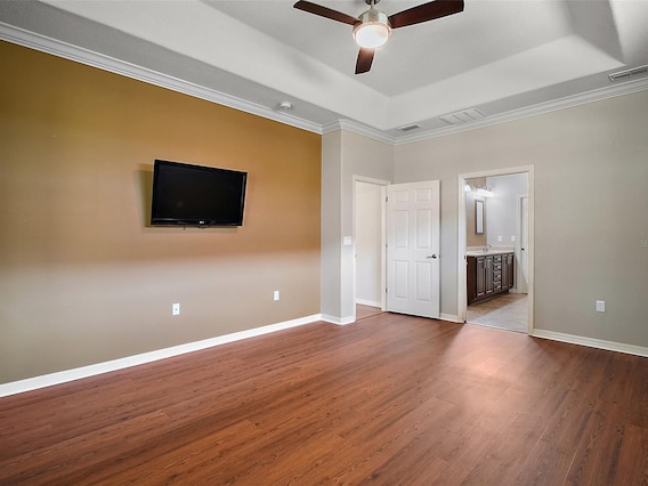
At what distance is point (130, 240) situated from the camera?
3.29m

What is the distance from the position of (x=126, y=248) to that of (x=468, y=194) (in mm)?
6427

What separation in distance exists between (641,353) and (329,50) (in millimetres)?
4715

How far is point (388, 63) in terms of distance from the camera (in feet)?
13.4

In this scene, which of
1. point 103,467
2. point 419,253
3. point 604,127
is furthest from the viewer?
point 419,253

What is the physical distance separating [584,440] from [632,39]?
3294 mm

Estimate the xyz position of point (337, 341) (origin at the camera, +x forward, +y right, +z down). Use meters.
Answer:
(4.15, 0.16, 1.20)

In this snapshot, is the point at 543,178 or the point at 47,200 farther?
the point at 543,178

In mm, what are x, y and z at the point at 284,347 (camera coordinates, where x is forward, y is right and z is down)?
(3920, -460, 1208)

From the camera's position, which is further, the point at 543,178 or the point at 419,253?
the point at 419,253

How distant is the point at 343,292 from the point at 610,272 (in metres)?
3.15

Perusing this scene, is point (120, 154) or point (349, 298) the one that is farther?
point (349, 298)

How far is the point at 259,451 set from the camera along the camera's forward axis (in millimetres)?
2028

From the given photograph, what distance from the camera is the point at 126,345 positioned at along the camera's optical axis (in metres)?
3.25

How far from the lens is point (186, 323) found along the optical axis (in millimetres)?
3691

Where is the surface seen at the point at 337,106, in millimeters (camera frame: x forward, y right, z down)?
(4419, 166, -1774)

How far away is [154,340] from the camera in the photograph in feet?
11.3

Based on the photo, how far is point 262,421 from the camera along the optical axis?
2.35m

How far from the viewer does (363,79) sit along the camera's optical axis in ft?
14.7

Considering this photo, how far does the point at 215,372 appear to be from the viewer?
10.4 ft

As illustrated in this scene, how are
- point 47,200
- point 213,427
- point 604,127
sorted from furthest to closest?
1. point 604,127
2. point 47,200
3. point 213,427

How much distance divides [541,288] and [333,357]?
2.82 m

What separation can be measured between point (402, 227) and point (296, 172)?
1992 millimetres
